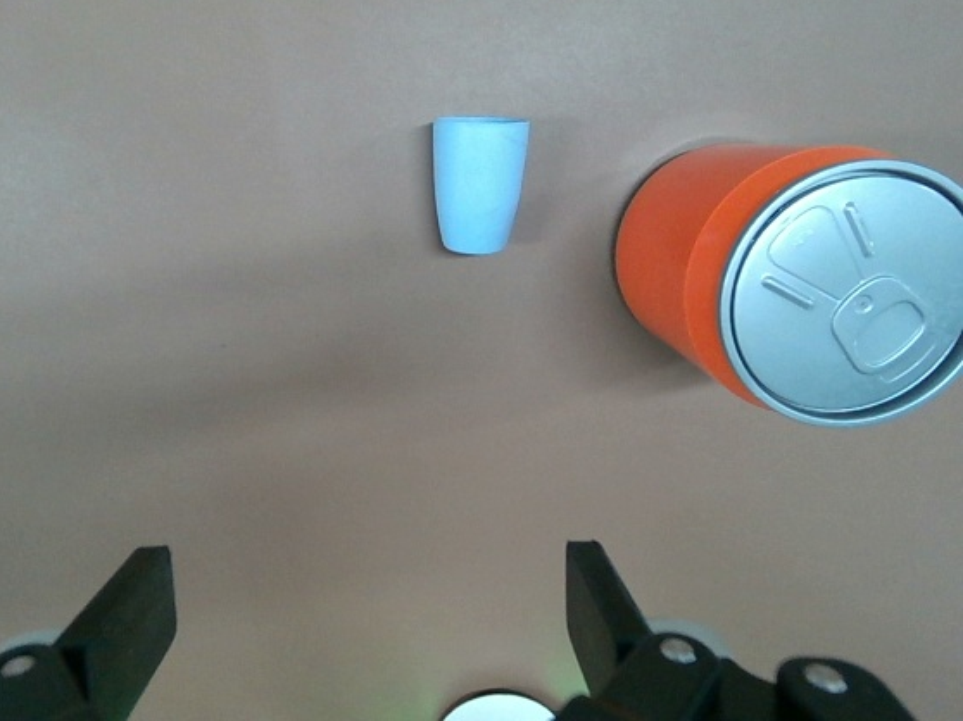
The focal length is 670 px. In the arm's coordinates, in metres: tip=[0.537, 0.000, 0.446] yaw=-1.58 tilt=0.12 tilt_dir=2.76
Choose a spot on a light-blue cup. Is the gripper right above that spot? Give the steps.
Light-blue cup: pixel (477, 150)
Spot straight below the gripper: (419, 264)
Error right in the image ≈ 0.046 m
Error up in the image ≈ 0.097 m
Image right, in the arm's axes = (cos(yaw), sin(yaw)) = (cos(-1.58), sin(-1.58)) = (-0.009, -1.000)
Image up, in the arm's axes = (-sin(yaw), cos(yaw)) = (1.000, -0.009)
Move = error right × image right + error up × image up = 0.046 × (-0.009, -1.000) + 0.097 × (1.000, -0.009) = (0.097, -0.047) m
Goal = tip + move = (0.537, 0.000) + (0.097, -0.047) = (0.634, -0.047) m
Distance to move = √(0.097² + (-0.047)²) = 0.108 m
Lined up (within 0.02 m)? 0.108 ≥ 0.02, so no
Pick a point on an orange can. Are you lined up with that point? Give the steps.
Orange can: pixel (796, 268)
Spot straight below the gripper: (419, 264)
Error right in the image ≈ 0.230 m
Error up in the image ≈ 0.028 m
Image right, in the arm's axes = (cos(yaw), sin(yaw)) = (cos(-1.58), sin(-1.58)) = (-0.009, -1.000)
Image up, in the arm's axes = (-sin(yaw), cos(yaw)) = (1.000, -0.009)
Move = error right × image right + error up × image up = 0.230 × (-0.009, -1.000) + 0.028 × (1.000, -0.009) = (0.026, -0.230) m
Goal = tip + move = (0.537, 0.000) + (0.026, -0.230) = (0.563, -0.230) m
Distance to move = √(0.026² + (-0.230)²) = 0.231 m
Lined up (within 0.02 m)? 0.231 ≥ 0.02, so no
